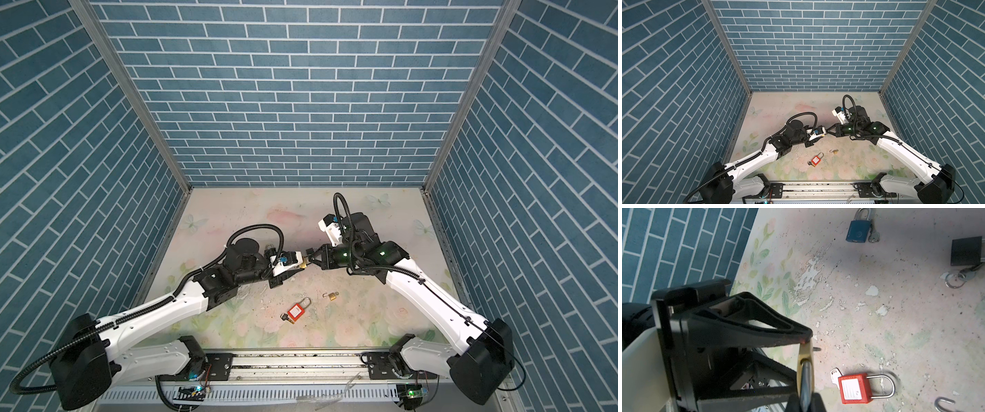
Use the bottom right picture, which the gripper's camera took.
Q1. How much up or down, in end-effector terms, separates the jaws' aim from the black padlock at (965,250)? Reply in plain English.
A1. Offset is 0.033 metres up.

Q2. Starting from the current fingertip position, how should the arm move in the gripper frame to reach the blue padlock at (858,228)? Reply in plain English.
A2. 0.104 metres to the right, 0.040 metres up and 0.287 metres forward.

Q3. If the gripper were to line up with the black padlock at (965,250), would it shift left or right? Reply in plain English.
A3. Hmm, right.

